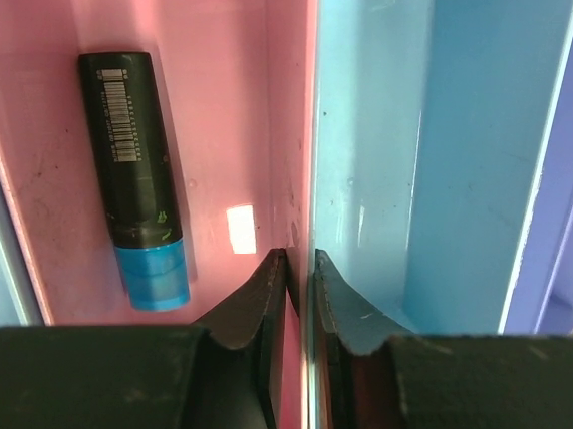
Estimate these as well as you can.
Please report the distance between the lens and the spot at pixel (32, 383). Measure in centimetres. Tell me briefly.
3.2cm.
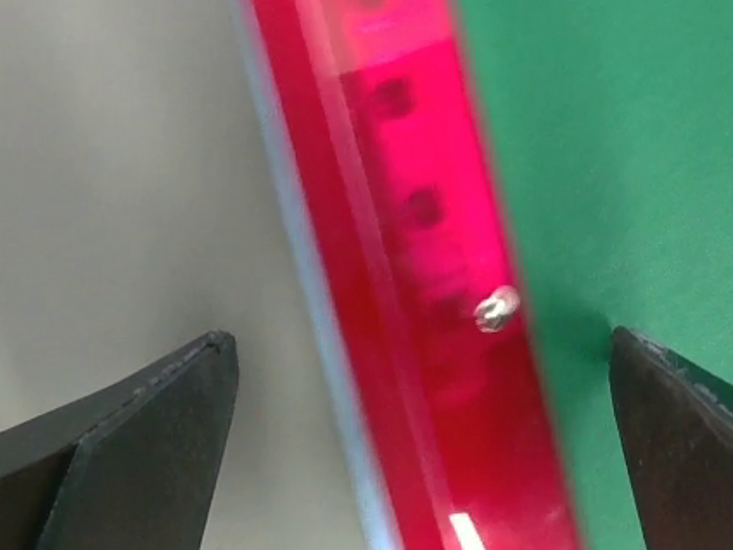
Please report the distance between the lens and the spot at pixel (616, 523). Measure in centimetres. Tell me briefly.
15.5cm.
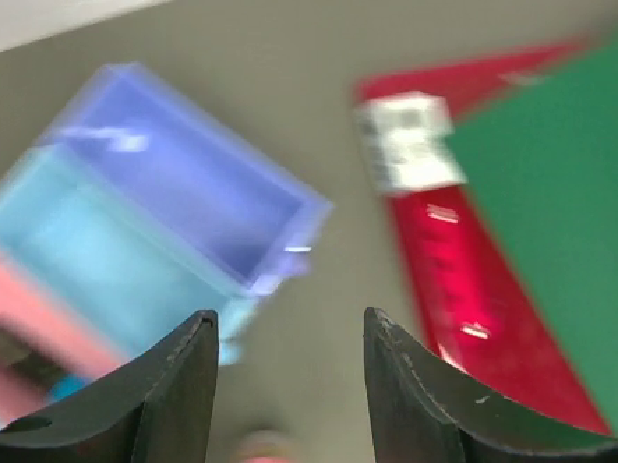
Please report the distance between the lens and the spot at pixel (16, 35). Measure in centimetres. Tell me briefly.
43.0cm.
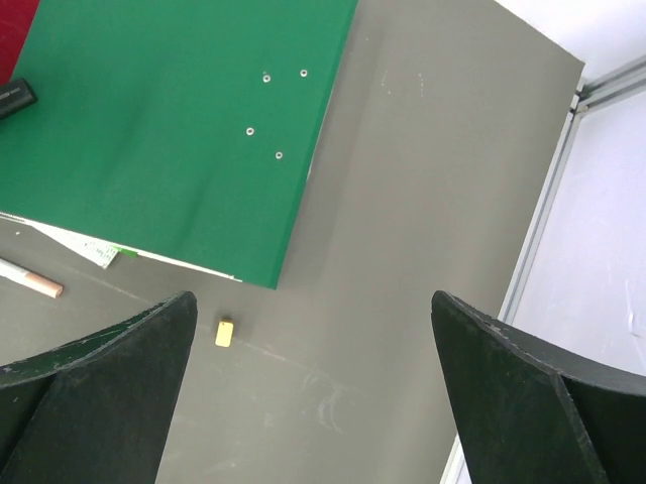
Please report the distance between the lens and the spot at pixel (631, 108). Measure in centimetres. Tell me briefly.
50.2cm.
